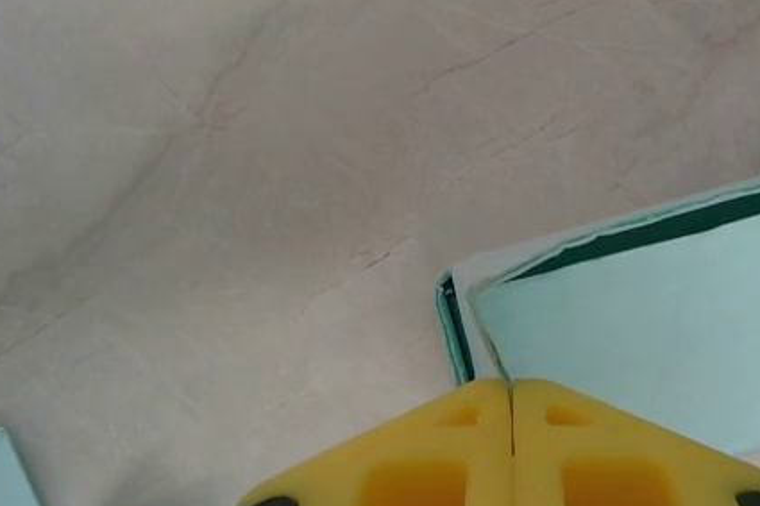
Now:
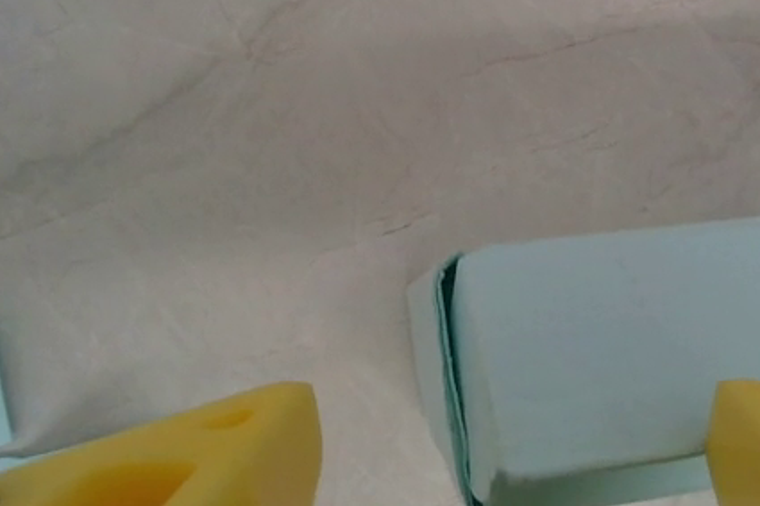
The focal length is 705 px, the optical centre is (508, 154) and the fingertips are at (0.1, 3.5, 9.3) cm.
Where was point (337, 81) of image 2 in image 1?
[291, 130]
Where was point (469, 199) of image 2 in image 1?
[442, 215]
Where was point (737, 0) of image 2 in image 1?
out of view
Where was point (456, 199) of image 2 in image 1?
[430, 218]
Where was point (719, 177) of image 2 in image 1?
[686, 138]
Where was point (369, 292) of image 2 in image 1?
[365, 326]
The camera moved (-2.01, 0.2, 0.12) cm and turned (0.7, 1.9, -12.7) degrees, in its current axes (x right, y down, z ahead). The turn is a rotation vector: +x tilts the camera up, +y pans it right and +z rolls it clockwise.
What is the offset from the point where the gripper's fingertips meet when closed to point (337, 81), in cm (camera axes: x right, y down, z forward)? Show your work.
Same point in image 1: (291, 130)
Lens distortion: small
Corrected for the turn = (291, 130) rotated by (-0.7, -1.9, 12.7) degrees = (275, 88)
Shift in x = 275 − 337 = -62 px
Pixels from centre = 275 − 508 = -233 px
Depth = (focal length × move right − pixels from centre × move ahead) / shift = (705 × (-2.01) − (-233) × 0.12) / (-62) = (-1417.05 − (-27.96)) / (-62) = -1389.09 / (-62) = 22.4 cm
Right of the camera = (x − centre x) × depth / focal length = (337 − 508) × 22.4 / 705 = -5.4 cm
Down from the camera = (y − centre y) × depth / focal length = (81 − 154) × 22.4 / 705 = -2.3 cm
Offset = (right, down, depth) − fingertips = (-5.4, -2.3, 22.4) − (0.1, 3.5, 9.3) = (-5.5, -5.8, 13.1) cm
Between the fingers? no
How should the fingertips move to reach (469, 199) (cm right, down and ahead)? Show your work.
Same point in image 1: (442, 215)
Lens distortion: small
Corrected for the turn = (442, 215) rotated by (-0.7, -1.9, 12.7) degrees = (406, 205)
Shift in x = 406 − 469 = -63 px
Pixels from centre = 406 − 508 = -102 px
Depth = (focal length × move right − pixels from centre × move ahead) / shift = (705 × (-2.01) − (-102) × 0.12) / (-63) = (-1417.05 − (-12.24)) / (-63) = -1404.81 / (-63) = 22.3 cm
Right of the camera = (x − centre x) × depth / focal length = (469 − 508) × 22.3 / 705 = -1.2 cm
Down from the camera = (y − centre y) × depth / focal length = (199 − 154) × 22.3 / 705 = 1.4 cm
Offset = (right, down, depth) − fingertips = (-1.2, 1.4, 22.3) − (0.1, 3.5, 9.3) = (-1.3, -2.1, 13.0) cm
Between the fingers? no
